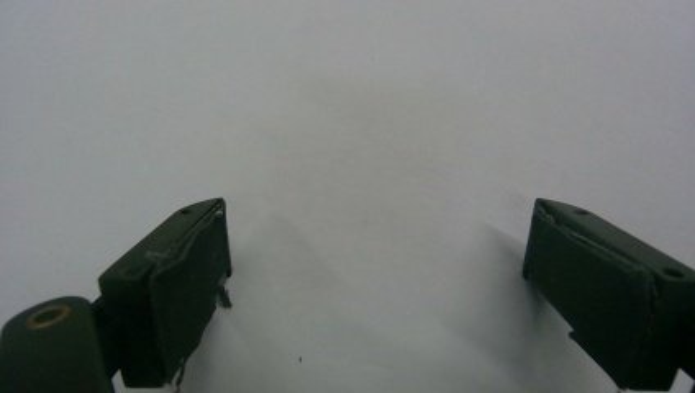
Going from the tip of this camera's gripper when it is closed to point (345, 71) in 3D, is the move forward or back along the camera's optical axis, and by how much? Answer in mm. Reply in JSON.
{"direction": "forward", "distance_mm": 31}

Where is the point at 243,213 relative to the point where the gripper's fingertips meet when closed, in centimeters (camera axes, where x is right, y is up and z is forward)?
(-4.2, 0.1, 0.2)

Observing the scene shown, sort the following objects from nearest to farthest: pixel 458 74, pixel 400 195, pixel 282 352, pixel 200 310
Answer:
pixel 200 310, pixel 282 352, pixel 400 195, pixel 458 74

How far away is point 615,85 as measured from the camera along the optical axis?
0.142 meters

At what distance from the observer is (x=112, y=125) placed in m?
0.129

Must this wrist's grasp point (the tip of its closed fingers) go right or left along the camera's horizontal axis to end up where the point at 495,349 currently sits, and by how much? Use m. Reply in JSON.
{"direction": "right", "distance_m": 0.033}

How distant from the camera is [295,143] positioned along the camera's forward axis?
12.8 centimetres

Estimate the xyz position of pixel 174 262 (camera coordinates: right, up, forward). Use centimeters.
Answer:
(-3.2, -1.2, 6.6)

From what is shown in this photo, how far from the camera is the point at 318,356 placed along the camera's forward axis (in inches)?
3.81

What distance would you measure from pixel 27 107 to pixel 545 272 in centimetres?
18.0

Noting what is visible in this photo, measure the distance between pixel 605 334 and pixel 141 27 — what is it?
0.190 m

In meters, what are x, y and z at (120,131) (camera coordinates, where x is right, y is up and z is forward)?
(-0.082, 0.023, 0.128)

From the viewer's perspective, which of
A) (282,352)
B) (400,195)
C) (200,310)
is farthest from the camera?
(400,195)

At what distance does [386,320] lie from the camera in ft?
0.333

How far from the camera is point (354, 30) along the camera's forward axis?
0.509ft

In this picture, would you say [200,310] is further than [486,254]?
No

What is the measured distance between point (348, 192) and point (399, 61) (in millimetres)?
65

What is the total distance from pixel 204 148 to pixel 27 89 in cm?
7.7

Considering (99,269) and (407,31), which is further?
(407,31)

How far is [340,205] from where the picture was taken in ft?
0.384

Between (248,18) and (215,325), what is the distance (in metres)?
0.129

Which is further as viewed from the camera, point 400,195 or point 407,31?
point 407,31

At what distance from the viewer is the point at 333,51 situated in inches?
5.86

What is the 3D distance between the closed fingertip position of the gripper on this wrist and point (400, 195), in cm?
1.3

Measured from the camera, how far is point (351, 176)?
0.401 feet

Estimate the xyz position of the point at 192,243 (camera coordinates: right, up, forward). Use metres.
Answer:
(-0.031, -0.010, 0.072)
